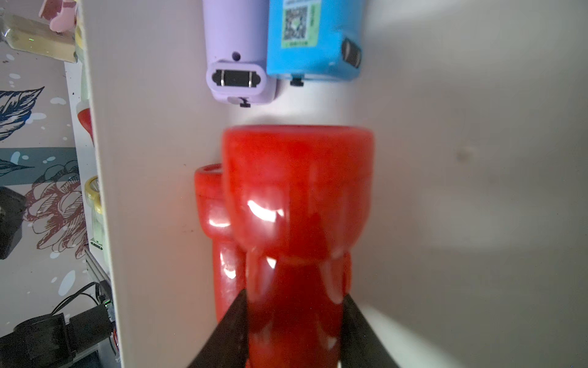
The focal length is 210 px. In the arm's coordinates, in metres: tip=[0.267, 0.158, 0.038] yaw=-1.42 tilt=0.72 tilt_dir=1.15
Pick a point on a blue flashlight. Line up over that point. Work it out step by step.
Blue flashlight: pixel (312, 38)
Going straight down, the gripper lands at: (293, 299)
Gap right in the picture ≈ 0.012 m
Gap up in the picture ≈ 0.099 m
Picture right, in the arm's axes = (cos(yaw), sin(yaw)) = (cos(-1.42), sin(-1.42)) = (0.150, -0.989)
Picture up, in the arm's axes = (-sin(yaw), cos(yaw)) = (0.989, 0.150)
Move = gap right · picture right + gap up · picture up = 0.012 · (0.150, -0.989) + 0.099 · (0.989, 0.150) = (0.100, 0.003) m
Target = tip + move = (0.267, 0.158) + (0.100, 0.003) = (0.367, 0.161) m
Length of the move = √(0.100² + 0.003²) = 0.100 m
Lined up to begin with (within 0.02 m)? 0.100 ≥ 0.02, so no
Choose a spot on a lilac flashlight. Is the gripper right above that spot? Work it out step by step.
Lilac flashlight: pixel (236, 47)
Going straight down, the gripper lands at: (293, 299)
Gap right in the picture ≈ -0.028 m
Gap up in the picture ≈ 0.107 m
Picture right, in the arm's axes = (cos(yaw), sin(yaw)) = (cos(-1.42), sin(-1.42)) = (0.150, -0.989)
Picture up, in the arm's axes = (-sin(yaw), cos(yaw)) = (0.989, 0.150)
Move = gap right · picture right + gap up · picture up = -0.028 · (0.150, -0.989) + 0.107 · (0.989, 0.150) = (0.102, 0.044) m
Target = tip + move = (0.267, 0.158) + (0.102, 0.044) = (0.369, 0.202) m
Length of the move = √(0.102² + 0.044²) = 0.111 m
Lined up (within 0.02 m)? 0.111 ≥ 0.02, so no
